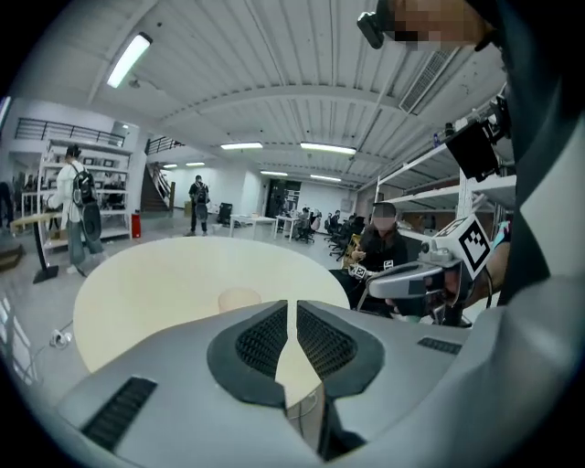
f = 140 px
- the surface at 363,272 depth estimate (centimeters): 91.3
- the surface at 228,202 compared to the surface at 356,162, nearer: surface at 356,162
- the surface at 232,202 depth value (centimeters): 484.8
